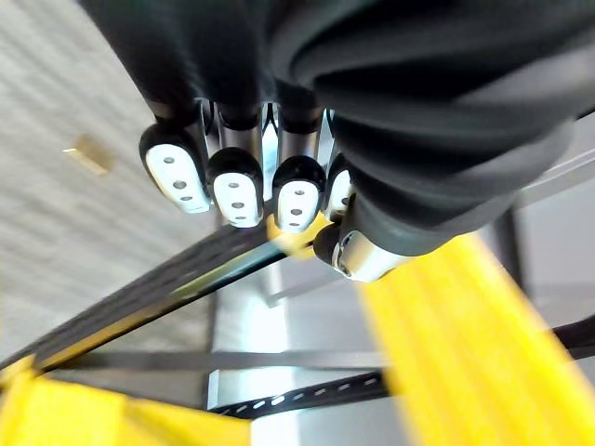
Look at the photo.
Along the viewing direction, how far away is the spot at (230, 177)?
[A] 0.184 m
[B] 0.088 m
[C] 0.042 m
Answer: B
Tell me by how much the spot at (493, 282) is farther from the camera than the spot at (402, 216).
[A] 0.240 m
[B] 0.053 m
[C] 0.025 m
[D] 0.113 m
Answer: B
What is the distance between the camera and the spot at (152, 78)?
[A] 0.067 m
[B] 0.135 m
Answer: A
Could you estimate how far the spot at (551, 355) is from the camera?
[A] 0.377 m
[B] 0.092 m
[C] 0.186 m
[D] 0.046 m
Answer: B
